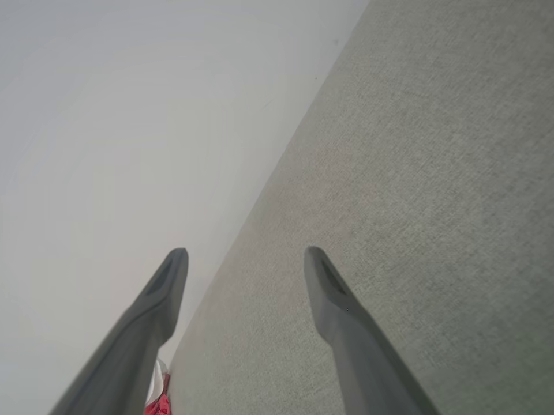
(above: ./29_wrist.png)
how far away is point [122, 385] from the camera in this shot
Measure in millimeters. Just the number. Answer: 58
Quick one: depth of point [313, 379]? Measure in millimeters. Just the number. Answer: 208
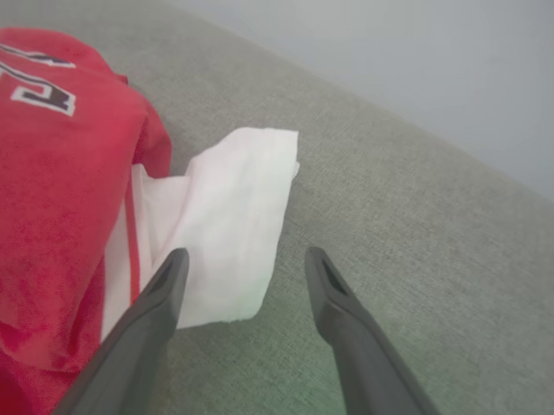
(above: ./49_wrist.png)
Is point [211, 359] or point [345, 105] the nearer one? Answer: point [211, 359]
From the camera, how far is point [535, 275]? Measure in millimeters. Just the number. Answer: 204
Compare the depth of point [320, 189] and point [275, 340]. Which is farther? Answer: point [320, 189]
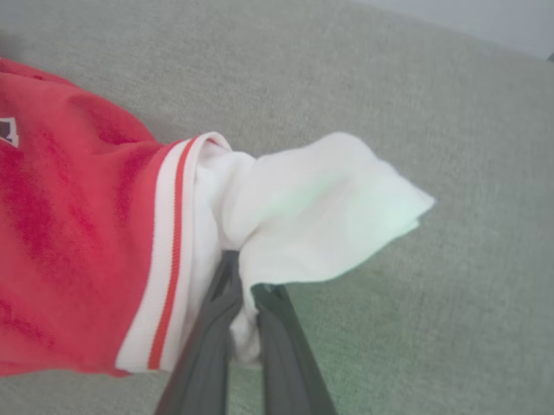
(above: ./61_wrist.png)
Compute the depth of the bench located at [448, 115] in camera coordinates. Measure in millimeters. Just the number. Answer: 202
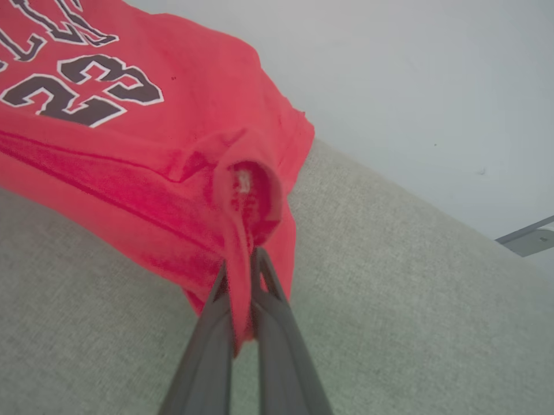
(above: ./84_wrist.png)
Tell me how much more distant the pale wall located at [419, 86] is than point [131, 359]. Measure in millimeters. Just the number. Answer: 201
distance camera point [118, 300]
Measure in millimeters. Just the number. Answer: 144
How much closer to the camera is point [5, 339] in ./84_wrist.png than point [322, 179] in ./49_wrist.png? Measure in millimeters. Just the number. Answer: 89
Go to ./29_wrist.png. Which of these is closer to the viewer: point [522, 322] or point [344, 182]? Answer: point [522, 322]
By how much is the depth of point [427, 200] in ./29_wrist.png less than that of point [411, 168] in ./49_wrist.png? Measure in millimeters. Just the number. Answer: 61
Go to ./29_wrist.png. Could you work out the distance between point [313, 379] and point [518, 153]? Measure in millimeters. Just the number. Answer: 183
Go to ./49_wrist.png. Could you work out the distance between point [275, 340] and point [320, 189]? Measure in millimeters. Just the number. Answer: 104
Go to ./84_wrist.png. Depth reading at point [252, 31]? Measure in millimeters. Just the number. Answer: 335
